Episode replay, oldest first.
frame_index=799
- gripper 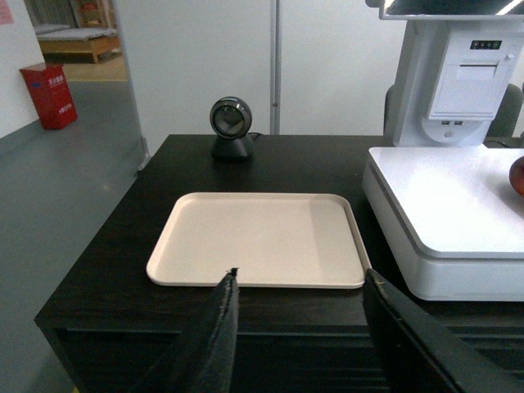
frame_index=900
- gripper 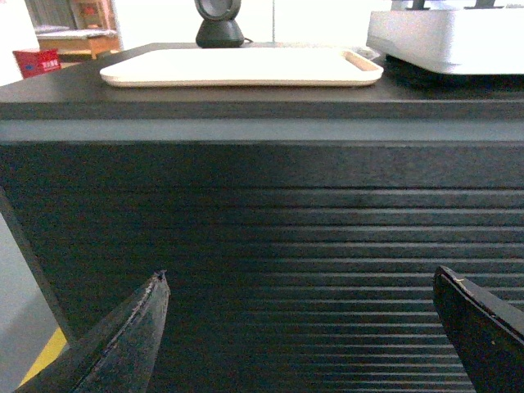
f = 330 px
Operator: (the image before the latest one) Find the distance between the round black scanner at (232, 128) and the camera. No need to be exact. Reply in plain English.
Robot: Approximately 72 cm.
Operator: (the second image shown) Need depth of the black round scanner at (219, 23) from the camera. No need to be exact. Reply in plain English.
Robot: Roughly 59 cm from the viewpoint.
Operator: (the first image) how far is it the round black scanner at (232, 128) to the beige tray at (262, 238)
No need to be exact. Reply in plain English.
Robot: It's about 31 cm.
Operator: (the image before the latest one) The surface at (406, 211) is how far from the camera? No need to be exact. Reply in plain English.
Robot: That's 41 cm.
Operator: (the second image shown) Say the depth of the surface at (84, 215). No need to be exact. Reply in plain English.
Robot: About 35 cm from the camera.
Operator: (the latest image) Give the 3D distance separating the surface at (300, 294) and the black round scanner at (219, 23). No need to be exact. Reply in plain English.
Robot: About 50 cm.
